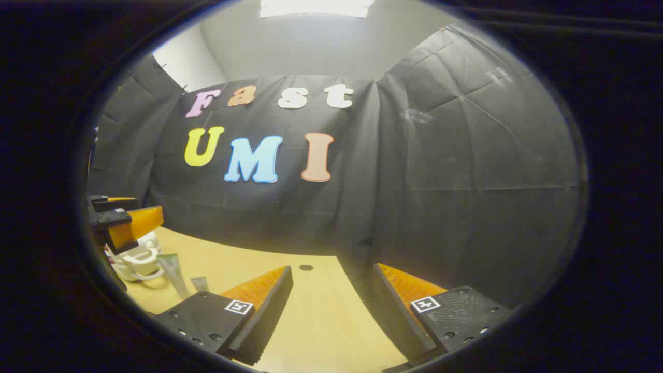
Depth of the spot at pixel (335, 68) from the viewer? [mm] roughly 1146 mm
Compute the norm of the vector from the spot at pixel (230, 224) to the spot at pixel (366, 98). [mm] roughly 1211 mm
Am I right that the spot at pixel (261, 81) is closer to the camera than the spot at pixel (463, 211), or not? no
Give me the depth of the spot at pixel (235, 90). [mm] roughly 831 mm
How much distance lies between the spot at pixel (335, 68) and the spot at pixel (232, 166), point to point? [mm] roughly 1346 mm
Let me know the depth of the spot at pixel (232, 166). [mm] roughly 782 mm
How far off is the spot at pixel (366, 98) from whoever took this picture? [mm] roughly 936 mm
